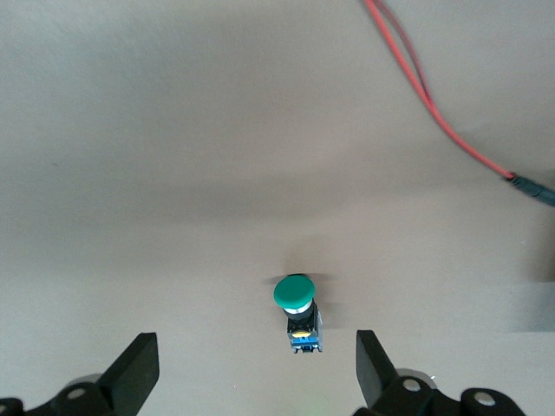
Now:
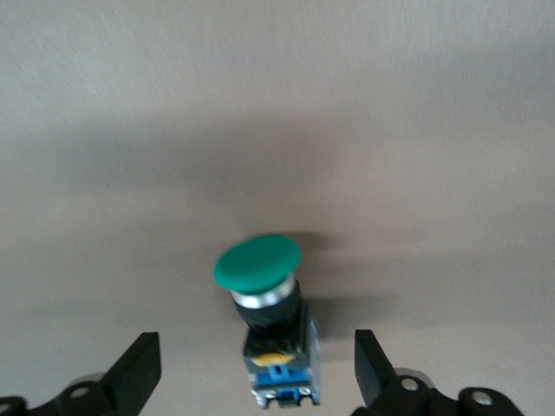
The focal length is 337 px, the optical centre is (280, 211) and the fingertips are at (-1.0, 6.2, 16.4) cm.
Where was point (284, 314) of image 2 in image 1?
[307, 314]
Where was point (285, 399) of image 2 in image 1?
[305, 349]
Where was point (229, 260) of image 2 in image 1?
[281, 294]
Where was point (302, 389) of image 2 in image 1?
[314, 345]
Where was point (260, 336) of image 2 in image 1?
[295, 323]
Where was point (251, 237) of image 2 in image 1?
[288, 275]
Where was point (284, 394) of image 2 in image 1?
[305, 347]
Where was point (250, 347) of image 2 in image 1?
[290, 328]
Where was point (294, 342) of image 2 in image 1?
[311, 326]
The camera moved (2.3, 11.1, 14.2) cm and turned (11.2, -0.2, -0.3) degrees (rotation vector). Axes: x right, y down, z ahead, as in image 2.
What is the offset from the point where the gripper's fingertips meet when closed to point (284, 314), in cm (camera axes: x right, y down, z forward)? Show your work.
Same point in image 1: (307, 314)
Lens distortion: small
Without the rotation = (307, 314) rotated by (-11.2, 0.2, 0.3) degrees = (310, 392)
Shift in y = 392 - 314 = 78 px
Pixels from centre = 392 - 211 = 181 px
Depth = (focal length · move down - pixels from centre · move ahead) / shift = (337 · 11.1 - 181 · 14.2) / 78 = (3740.7 - 2570.2) / 78 = 1170.5 / 78 = 15.0 cm
Right of the camera = (x - centre x) · depth / focal length = (284 - 280) · 15.0 / 337 = 0.2 cm
Down from the camera = (y - centre y) · depth / focal length = (314 - 211) · 15.0 / 337 = 4.6 cm
From the fingertips = (right, down, depth) - fingertips = (0.2, 4.6, 15.0) - (-1.0, 6.2, 16.4) = (1.2, -1.6, -1.4) cm
Between the fingers? maybe
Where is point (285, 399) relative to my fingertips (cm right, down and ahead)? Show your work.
Same point in image 1: (305, 349)
Lens distortion: small
Without the rotation = (305, 349) rotated by (-11.2, 0.2, 0.3) degrees = (308, 434)
Shift in y = 434 - 399 = 35 px
Pixels from centre = 434 - 211 = 223 px
Depth = (focal length · move down - pixels from centre · move ahead) / shift = (337 · 11.1 - 223 · 14.2) / 35 = (3740.7 - 3166.6) / 35 = 574.1 / 35 = 16.4 cm
Right of the camera = (x - centre x) · depth / focal length = (285 - 280) · 16.4 / 337 = 0.2 cm
Down from the camera = (y - centre y) · depth / focal length = (399 - 211) · 16.4 / 337 = 9.1 cm
From the fingertips = (right, down, depth) - fingertips = (0.2, 9.1, 16.4) - (-1.0, 6.2, 16.4) = (1.2, 2.9, 0.0) cm
Between the fingers? no
